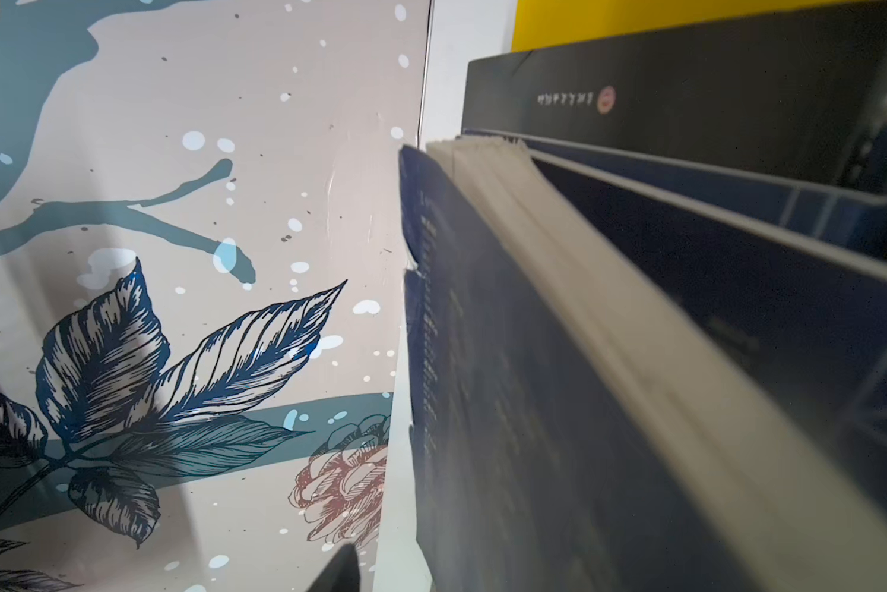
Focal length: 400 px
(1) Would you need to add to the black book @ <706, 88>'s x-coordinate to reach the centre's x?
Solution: no
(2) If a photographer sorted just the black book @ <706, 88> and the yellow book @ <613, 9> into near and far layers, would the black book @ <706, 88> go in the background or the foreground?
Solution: the foreground
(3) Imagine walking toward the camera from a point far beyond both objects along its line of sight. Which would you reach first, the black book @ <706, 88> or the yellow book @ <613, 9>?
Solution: the yellow book
